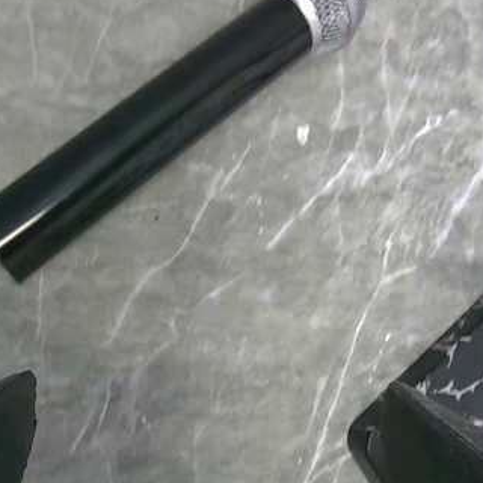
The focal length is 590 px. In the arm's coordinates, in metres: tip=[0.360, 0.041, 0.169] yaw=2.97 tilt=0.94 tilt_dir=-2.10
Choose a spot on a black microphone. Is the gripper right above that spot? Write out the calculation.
Black microphone: pixel (314, 8)
Spot straight below the gripper: (83, 348)
Offset right in the image ≈ 0.099 m
Offset up in the image ≈ 0.165 m
Image right, in the arm's axes = (cos(yaw), sin(yaw)) = (cos(2.97), sin(2.97)) = (-0.985, 0.171)
Image up, in the arm's axes = (-sin(yaw), cos(yaw)) = (-0.171, -0.985)
Move = offset right * image right + offset up * image up = 0.099 * (-0.985, 0.171) + 0.165 * (-0.171, -0.985) = (-0.126, -0.146) m
Target = tip + move = (0.360, 0.041) + (-0.126, -0.146) = (0.234, -0.105) m
Length of the move = sqrt((-0.126)^2 + (-0.146)^2) = 0.193 m
Lined up (within 0.02 m)? 0.193 >= 0.02, so no
